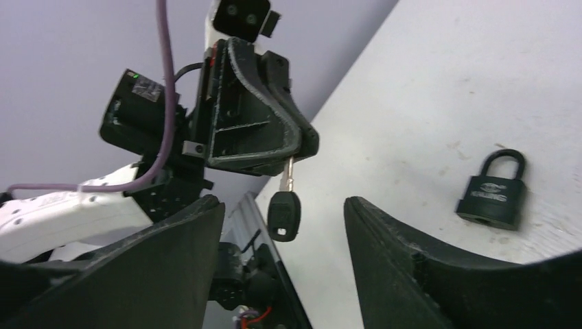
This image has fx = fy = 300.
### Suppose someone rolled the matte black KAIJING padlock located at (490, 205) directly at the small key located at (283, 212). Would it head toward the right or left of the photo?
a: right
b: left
b

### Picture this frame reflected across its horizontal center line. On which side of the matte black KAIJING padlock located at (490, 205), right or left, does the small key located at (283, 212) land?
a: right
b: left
b

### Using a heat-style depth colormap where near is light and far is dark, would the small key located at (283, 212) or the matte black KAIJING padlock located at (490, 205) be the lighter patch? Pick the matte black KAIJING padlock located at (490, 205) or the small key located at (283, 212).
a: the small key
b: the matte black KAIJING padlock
a

